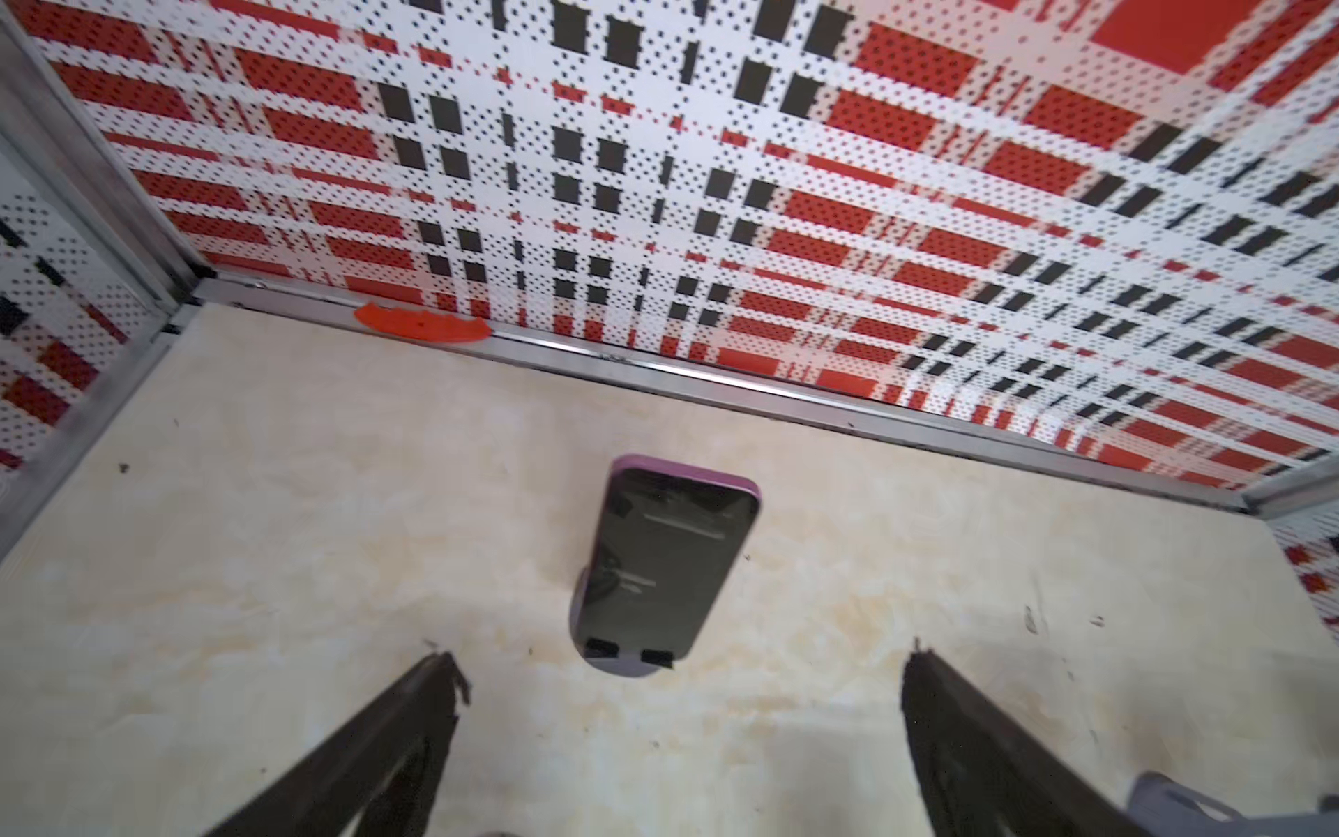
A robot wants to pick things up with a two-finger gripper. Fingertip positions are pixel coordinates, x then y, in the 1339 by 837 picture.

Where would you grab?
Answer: [[580, 511], [759, 535]]

